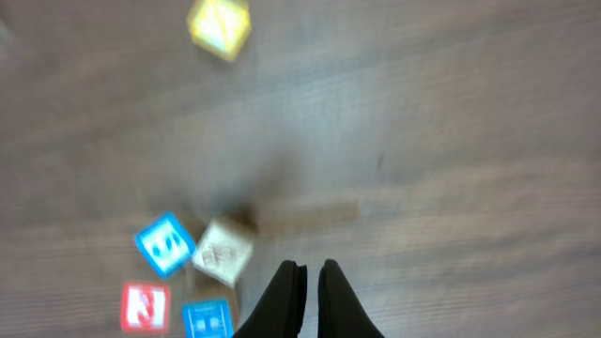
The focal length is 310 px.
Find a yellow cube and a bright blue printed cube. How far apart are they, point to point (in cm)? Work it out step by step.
Yellow cube: at (220, 17), depth ~ 19.0 cm
Bright blue printed cube: at (165, 243), depth ~ 19.3 cm
Offset in the image plane ~ 14.7 cm
Depth offset = 19.3 - 19.0 = 0.3 cm
Straight-line distance = sqrt(offset in the image plane**2 + depth offset**2) = sqrt(14.7**2 + 0.3**2) = 14.7 cm
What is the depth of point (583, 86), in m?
0.238
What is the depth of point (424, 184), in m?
0.233
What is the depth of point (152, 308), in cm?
19.4
